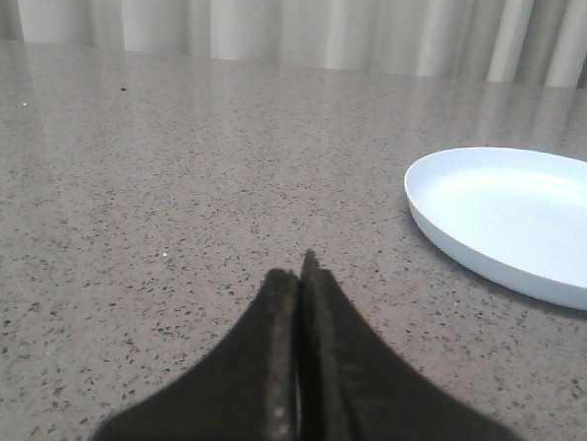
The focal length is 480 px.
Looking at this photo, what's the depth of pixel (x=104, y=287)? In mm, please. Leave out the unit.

234

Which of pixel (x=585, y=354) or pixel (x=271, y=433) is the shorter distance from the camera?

pixel (x=271, y=433)

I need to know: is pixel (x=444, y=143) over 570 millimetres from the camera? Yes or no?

no

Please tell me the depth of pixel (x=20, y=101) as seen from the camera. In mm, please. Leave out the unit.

476

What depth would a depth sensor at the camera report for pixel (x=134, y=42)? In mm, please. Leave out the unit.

715

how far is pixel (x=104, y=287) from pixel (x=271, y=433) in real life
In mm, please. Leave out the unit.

196

